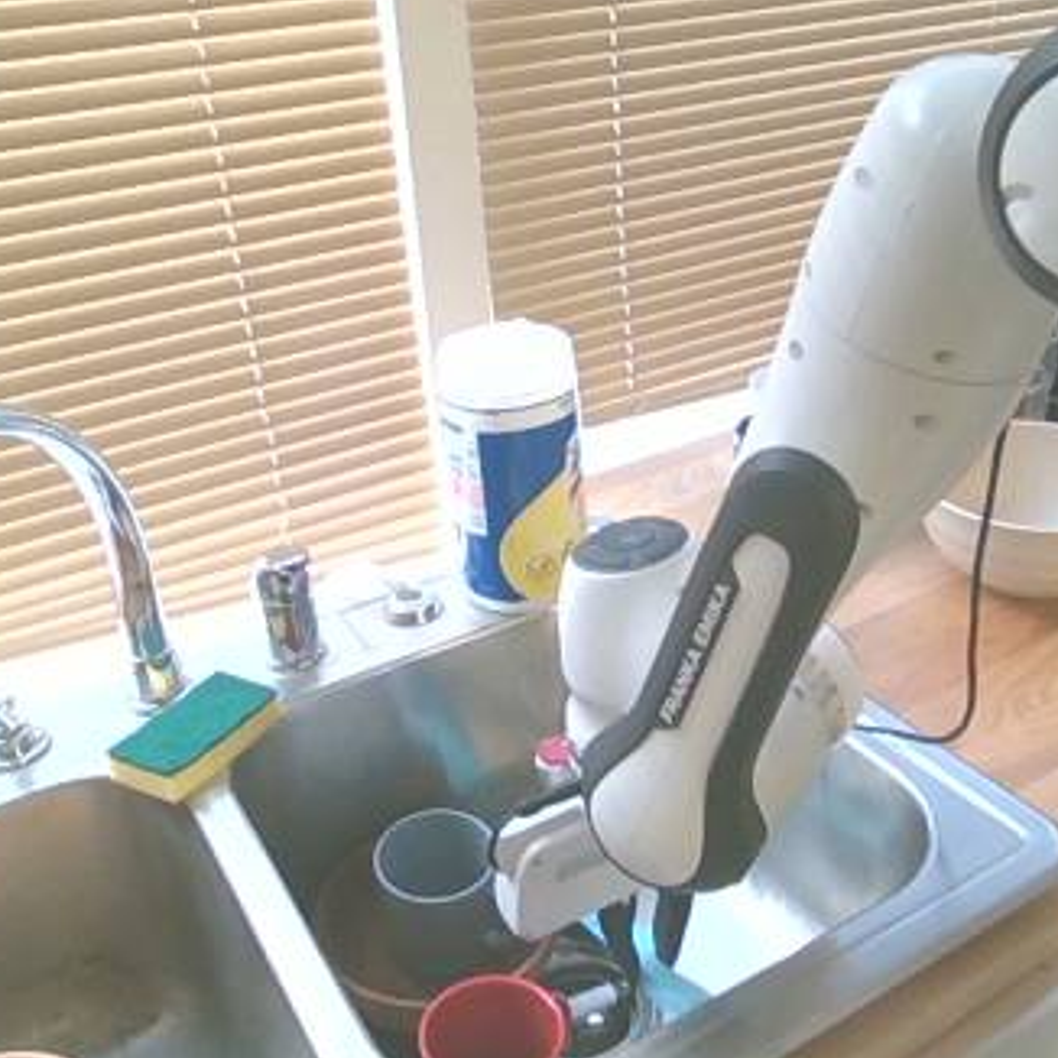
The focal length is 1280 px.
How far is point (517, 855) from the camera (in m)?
0.77
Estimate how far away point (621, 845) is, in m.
0.64
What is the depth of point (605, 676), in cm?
72.4
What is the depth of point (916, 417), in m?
0.54
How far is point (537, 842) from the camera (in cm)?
76.5
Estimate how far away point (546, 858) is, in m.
0.77
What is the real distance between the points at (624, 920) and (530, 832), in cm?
11.5
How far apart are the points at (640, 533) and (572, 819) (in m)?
0.19
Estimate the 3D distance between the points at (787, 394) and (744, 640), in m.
0.11
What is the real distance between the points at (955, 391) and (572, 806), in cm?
38.9
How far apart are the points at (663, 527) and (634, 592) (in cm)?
5.1
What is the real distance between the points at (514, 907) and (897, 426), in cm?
41.3
